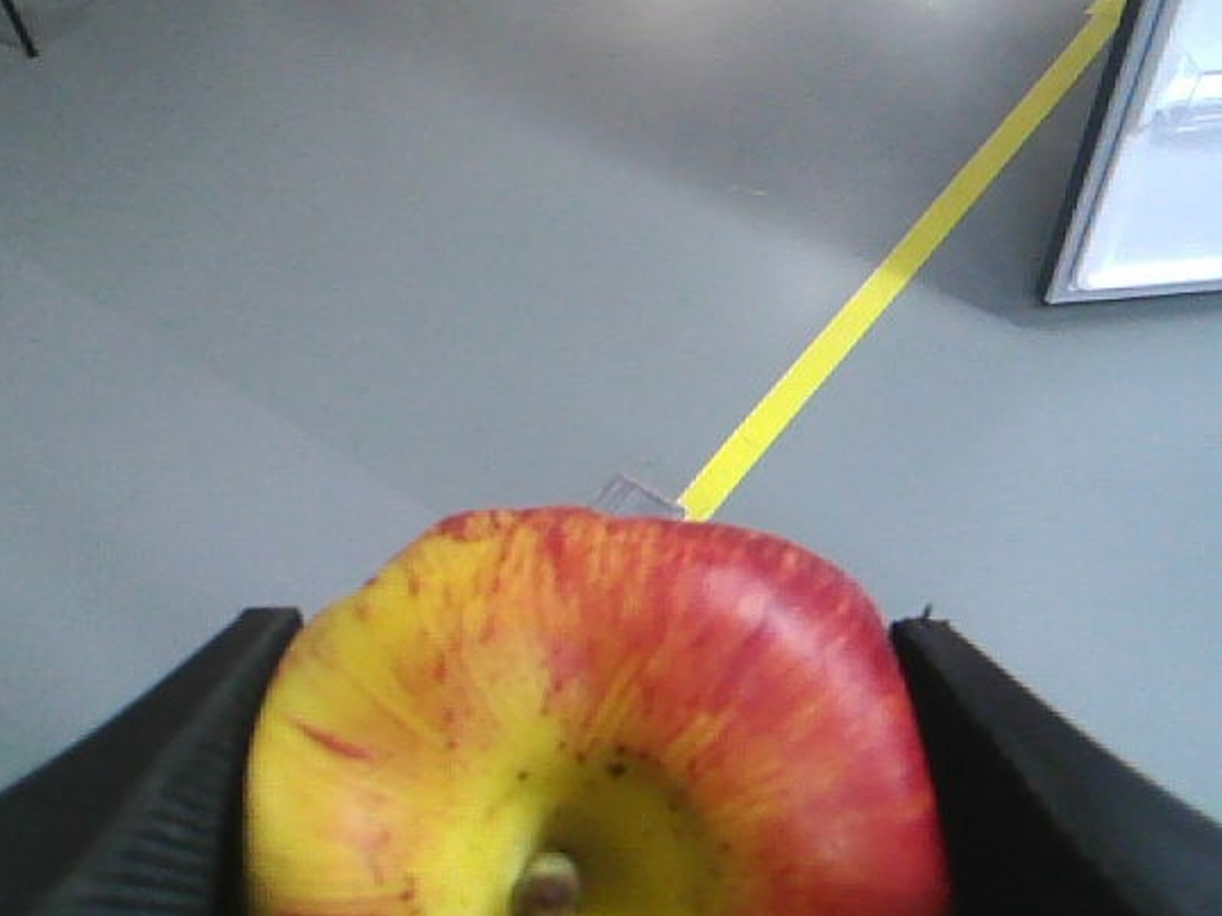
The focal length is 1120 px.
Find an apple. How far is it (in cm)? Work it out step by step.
Pixel: (588, 751)
Edge pixels: (252, 751), (921, 751)
Apparent span = 921 - 252 = 669 px
Actual span ~ 5.9 cm
Distance from the camera = focal length * actual span / apparent span = 1120 * 5.9 / 669 = 9.9 cm
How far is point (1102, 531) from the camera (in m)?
1.45
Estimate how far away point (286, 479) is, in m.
1.62
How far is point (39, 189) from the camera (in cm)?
212.2
